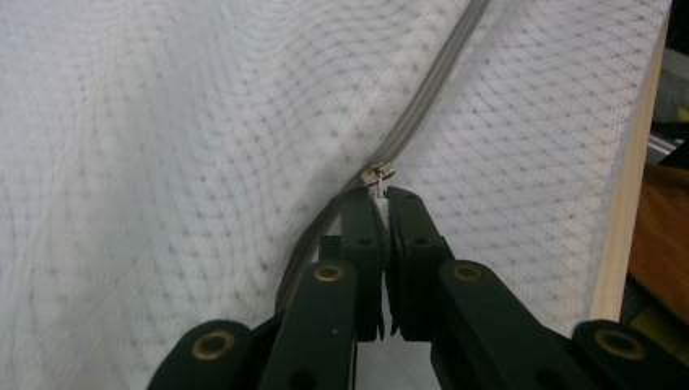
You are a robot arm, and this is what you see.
Input: Work out how far point (541,241) is from the camera's viewpoint.
Output: 13.7 cm.
Input: Can you measure point (335,95) to point (541,241)?
Output: 9.9 cm.
Input: Point (335,95) nearer to the lens than point (475,134)? Reply YES or NO.
Output: YES.
Input: In terms of distance to the camera, which is greater: point (169,117) or point (394,121)?
Output: Point (169,117).
Input: Would point (559,138) be more than 36 cm from the camera in this shot? Reply YES or NO.
Output: NO.
